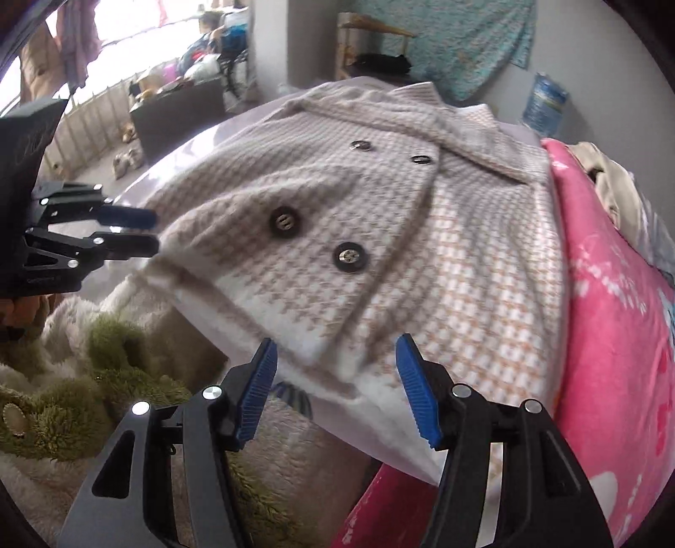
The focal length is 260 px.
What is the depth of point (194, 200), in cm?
25.0
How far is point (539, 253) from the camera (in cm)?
21.3
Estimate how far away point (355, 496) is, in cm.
13.8
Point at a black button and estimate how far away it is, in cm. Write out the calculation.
Pixel: (350, 257)
Edge pixels: (333, 257), (367, 257)
Size in the image = 367 - 333 = 34 px
True size ≈ 2.7 cm
Distance from the camera = focal length * true size / size in the image = 260 * 2.7 / 34 = 20.6 cm
